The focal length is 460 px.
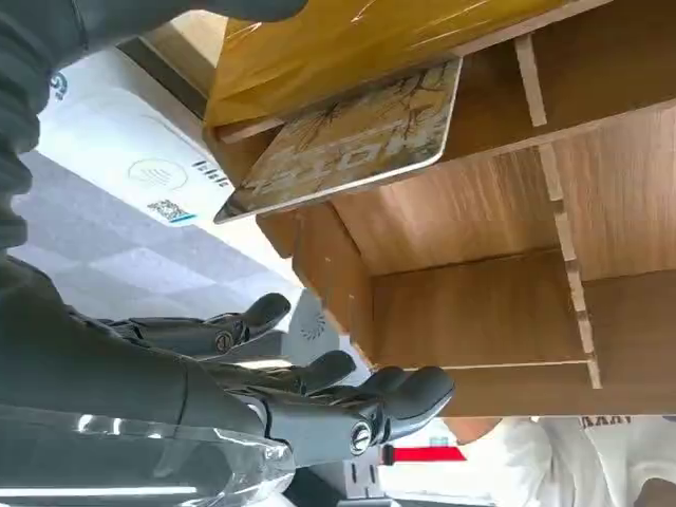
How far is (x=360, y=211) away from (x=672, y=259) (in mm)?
151

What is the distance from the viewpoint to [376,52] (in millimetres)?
137

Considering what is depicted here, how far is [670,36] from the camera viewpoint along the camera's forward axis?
0.129 metres

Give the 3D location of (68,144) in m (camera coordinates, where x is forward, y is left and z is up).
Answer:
(0.234, 0.140, 0.057)

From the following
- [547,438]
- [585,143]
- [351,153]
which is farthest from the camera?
[547,438]

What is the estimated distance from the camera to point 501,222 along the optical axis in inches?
8.76

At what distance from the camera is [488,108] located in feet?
0.495

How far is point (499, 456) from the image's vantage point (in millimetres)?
714

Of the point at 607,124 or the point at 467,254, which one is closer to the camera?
the point at 607,124

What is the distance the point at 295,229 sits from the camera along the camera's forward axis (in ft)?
0.670

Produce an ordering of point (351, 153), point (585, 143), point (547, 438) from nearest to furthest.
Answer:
point (351, 153)
point (585, 143)
point (547, 438)

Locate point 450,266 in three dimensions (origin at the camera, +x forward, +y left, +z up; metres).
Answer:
(0.249, -0.061, -0.007)

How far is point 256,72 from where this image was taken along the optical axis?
0.163 meters

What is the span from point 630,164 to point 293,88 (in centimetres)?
14.2

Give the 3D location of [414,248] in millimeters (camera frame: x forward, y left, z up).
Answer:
(247, -41, 3)

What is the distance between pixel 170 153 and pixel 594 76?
0.634 ft

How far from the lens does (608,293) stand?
22.9 cm

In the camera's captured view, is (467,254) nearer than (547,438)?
Yes

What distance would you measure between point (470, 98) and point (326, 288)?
107 millimetres

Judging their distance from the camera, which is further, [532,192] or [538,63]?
[532,192]

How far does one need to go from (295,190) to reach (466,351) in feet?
0.489

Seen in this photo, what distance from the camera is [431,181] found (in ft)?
0.705

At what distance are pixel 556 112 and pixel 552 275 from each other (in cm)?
10.7
